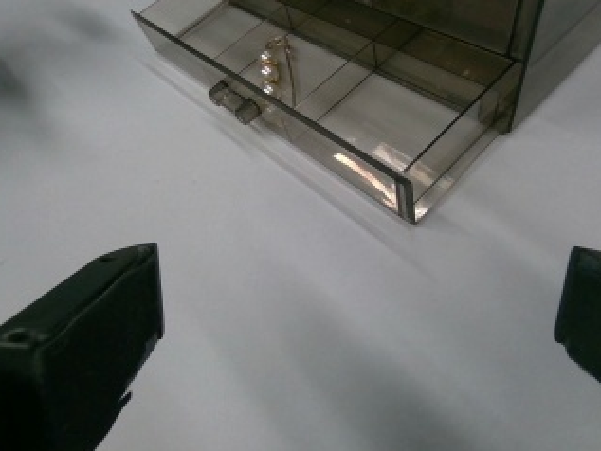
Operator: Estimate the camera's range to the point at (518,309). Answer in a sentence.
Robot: The distance from the camera to the point at (518,309) is 143 millimeters.
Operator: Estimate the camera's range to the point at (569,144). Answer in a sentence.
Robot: The distance from the camera to the point at (569,144) is 174 millimeters.
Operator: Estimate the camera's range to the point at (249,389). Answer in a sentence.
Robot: The distance from the camera to the point at (249,389) is 152 millimeters.
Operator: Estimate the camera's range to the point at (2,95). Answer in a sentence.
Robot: The distance from the camera to the point at (2,95) is 312 millimeters.
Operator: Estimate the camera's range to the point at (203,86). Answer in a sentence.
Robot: The distance from the camera to the point at (203,86) is 260 millimeters.
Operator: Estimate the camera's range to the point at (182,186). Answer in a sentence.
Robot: The distance from the camera to the point at (182,186) is 216 millimeters.
